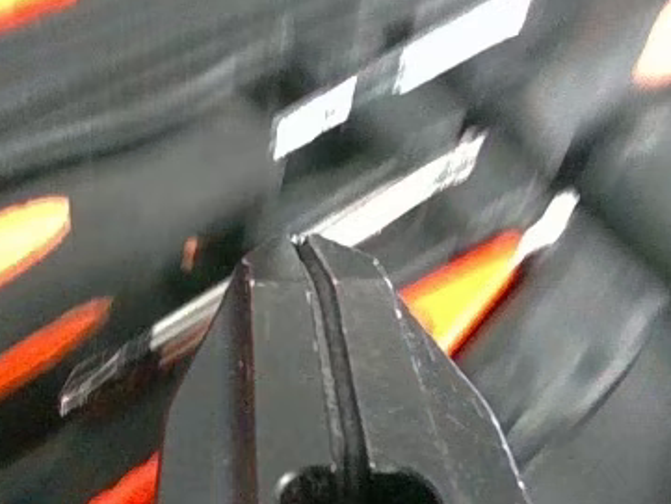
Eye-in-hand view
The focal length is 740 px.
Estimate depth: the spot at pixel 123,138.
11.1 cm
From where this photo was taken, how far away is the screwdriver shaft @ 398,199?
12.9 cm
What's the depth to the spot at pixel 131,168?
10.7 cm
